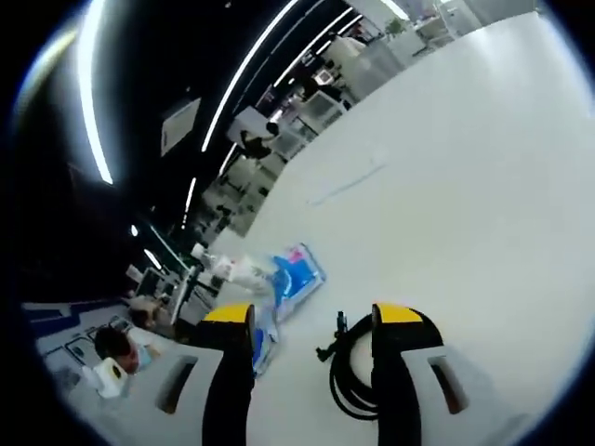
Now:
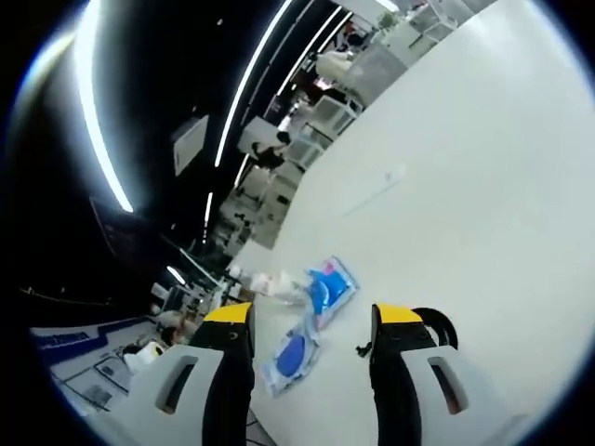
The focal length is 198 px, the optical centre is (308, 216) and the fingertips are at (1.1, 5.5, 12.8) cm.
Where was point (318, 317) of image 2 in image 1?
[278, 308]
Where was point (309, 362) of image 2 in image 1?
[264, 360]
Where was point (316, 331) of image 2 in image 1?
[274, 324]
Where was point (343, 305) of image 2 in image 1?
[306, 297]
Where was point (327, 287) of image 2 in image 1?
[291, 276]
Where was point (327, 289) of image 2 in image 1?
[290, 278]
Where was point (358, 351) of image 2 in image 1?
[318, 353]
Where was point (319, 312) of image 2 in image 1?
[279, 303]
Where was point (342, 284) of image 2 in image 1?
[307, 274]
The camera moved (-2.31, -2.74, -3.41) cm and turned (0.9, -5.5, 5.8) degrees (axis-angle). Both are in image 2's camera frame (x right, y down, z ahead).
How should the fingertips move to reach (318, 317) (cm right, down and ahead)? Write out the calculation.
In image 1: (278, 308)
Lens distortion: too large to triangulate
Depth ≈ 34.2 cm
Right of the camera ≈ 1.8 cm
Down from the camera ≈ 19.2 cm
From the fingertips = (right, down, depth) - fingertips = (1.8, 19.2, 34.2) - (1.1, 5.5, 12.8) = (0.7, 13.7, 21.4) cm
If I closed now, would that point be between the fingertips? no
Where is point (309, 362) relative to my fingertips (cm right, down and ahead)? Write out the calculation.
In image 1: (264, 360)
Lens distortion: too large to triangulate
Depth ≈ 28.1 cm
Right of the camera ≈ 0.0 cm
Down from the camera ≈ 26.1 cm
From the fingertips = (right, down, depth) - fingertips = (0.0, 26.1, 28.1) - (1.1, 5.5, 12.8) = (-1.1, 20.6, 15.3) cm
If I closed now, would that point be between the fingertips? no
